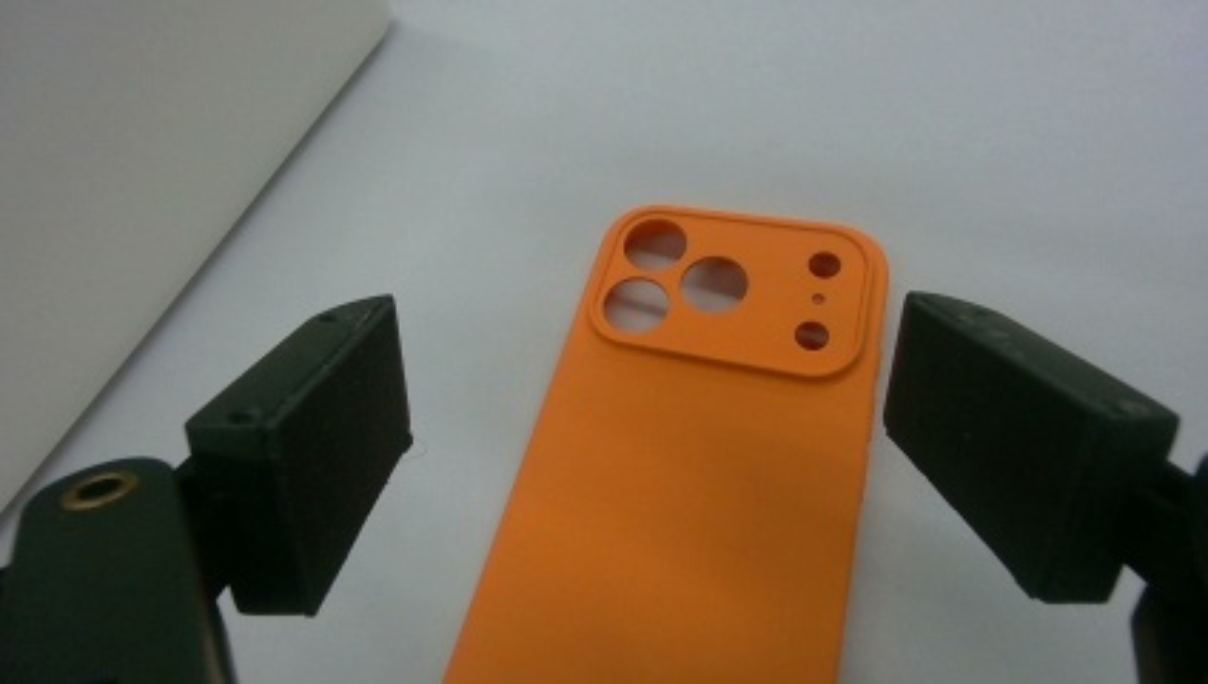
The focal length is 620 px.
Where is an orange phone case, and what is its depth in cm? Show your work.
Position in the image: (668, 568)
Edges: (534, 438), (861, 484)
Span in pixels = √((861 - 534)² + (484 - 438)²) = 330 px
Real span ≈ 7.4 cm
Depth = focal length × real span / span in pixels = 620 × 7.4 / 330 = 13.9 cm
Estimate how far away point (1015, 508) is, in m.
0.077
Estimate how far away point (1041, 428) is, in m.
0.073
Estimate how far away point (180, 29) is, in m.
0.178
